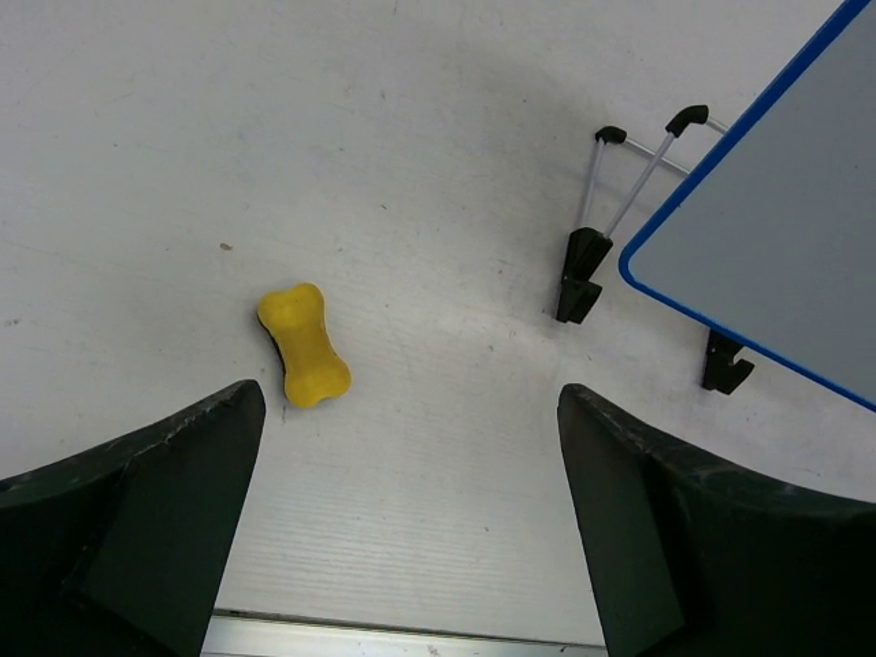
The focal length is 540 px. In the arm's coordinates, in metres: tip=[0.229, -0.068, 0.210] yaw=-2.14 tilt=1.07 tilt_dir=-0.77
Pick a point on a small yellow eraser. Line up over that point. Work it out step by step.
Small yellow eraser: pixel (293, 314)
Spot straight below the gripper: (315, 404)
Gap right in the picture ≈ -0.015 m
Gap up in the picture ≈ 0.053 m
Picture right, in the arm's axes = (cos(yaw), sin(yaw)) = (cos(-2.14), sin(-2.14)) = (-0.539, -0.842)
Picture up, in the arm's axes = (-sin(yaw), cos(yaw)) = (0.842, -0.539)
Move = gap right × picture right + gap up × picture up = -0.015 × (-0.539, -0.842) + 0.053 × (0.842, -0.539) = (0.053, -0.016) m
New position = tip + move = (0.229, -0.068) + (0.053, -0.016) = (0.282, -0.084) m
Distance to move = √(0.053² + (-0.016)²) = 0.055 m
Lined up already (within 0.02 m)? 0.055 ≥ 0.02, so no
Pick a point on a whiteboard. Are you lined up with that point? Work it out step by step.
Whiteboard: pixel (758, 247)
Spot straight below the gripper: (315, 404)
Gap right in the picture ≈ 0.200 m
Gap up in the picture ≈ 0.078 m
Picture right, in the arm's axes = (cos(yaw), sin(yaw)) = (cos(-2.14), sin(-2.14)) = (-0.539, -0.842)
Picture up, in the arm's axes = (-sin(yaw), cos(yaw)) = (0.842, -0.539)
Move = gap right × picture right + gap up × picture up = 0.200 × (-0.539, -0.842) + 0.078 × (0.842, -0.539) = (-0.042, -0.210) m
New position = tip + move = (0.229, -0.068) + (-0.042, -0.210) = (0.187, -0.278) m
Distance to move = √((-0.042)² + (-0.210)²) = 0.214 m
Lined up (within 0.02 m)? 0.214 ≥ 0.02, so no
